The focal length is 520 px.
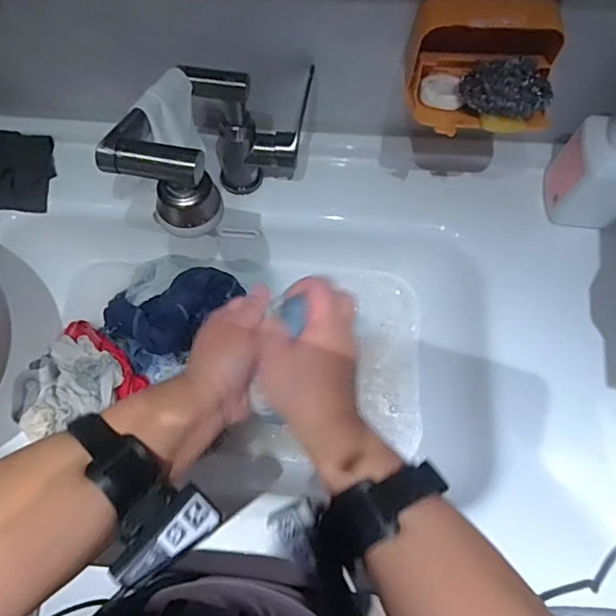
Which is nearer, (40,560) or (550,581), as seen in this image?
(40,560)

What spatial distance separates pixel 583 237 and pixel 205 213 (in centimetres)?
46.0

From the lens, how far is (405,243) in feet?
2.208

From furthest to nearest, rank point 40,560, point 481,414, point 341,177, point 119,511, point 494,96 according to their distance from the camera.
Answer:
point 341,177, point 481,414, point 494,96, point 119,511, point 40,560

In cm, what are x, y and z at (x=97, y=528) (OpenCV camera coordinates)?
(-12.3, 12.9, 29.6)

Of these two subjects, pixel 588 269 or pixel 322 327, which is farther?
pixel 588 269

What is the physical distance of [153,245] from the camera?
0.710 m

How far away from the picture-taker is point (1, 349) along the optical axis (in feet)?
1.954

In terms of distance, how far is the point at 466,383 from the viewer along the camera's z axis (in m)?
0.599

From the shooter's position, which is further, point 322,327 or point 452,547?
point 322,327

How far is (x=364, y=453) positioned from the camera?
32.7 cm

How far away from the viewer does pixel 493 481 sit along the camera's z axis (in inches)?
21.35

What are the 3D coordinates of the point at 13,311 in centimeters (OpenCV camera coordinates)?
(-36.3, 0.4, 61.7)

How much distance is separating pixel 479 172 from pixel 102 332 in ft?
1.644

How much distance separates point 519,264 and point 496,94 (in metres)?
0.237

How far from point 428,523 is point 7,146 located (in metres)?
0.634

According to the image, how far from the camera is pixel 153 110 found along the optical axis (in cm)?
43.6

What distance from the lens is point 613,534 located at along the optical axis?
508mm

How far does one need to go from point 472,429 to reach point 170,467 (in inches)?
14.07

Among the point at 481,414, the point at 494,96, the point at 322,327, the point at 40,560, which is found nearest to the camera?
the point at 40,560

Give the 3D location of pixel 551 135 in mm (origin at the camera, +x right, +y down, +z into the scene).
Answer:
(287, -206, 653)

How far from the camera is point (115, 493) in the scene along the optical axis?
307 millimetres

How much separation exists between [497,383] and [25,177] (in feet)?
1.954
